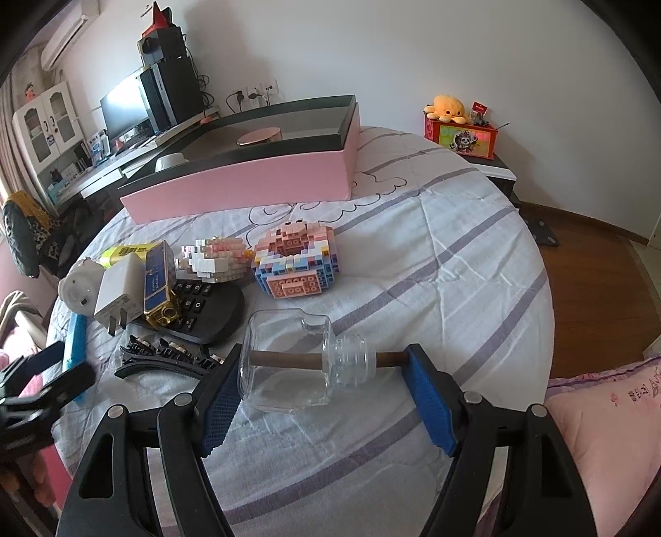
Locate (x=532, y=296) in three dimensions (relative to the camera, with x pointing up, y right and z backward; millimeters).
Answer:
(-8, 127, -118)

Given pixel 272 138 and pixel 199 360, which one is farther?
pixel 272 138

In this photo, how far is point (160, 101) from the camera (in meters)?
0.761

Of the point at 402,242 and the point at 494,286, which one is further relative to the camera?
the point at 402,242

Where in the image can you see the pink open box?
(248,190)

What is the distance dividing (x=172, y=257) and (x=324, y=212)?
0.125 m

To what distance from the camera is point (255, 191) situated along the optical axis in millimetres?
211

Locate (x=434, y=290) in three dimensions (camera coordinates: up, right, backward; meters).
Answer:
(-0.004, 0.061, -0.133)

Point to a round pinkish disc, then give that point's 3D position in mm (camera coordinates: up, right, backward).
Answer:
(258,136), at (138, -63, -206)

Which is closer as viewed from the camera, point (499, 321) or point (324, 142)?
point (499, 321)

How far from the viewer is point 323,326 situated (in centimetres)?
11.4

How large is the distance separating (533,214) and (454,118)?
907 millimetres

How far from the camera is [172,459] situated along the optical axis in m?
0.044

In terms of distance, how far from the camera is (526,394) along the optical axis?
85 mm

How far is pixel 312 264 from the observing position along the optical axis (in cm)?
13.5

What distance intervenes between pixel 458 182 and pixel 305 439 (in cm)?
23.9

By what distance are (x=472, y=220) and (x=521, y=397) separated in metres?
0.132

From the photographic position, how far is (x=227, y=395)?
82mm

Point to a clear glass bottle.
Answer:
[296, 363]

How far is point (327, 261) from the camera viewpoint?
5.35 inches
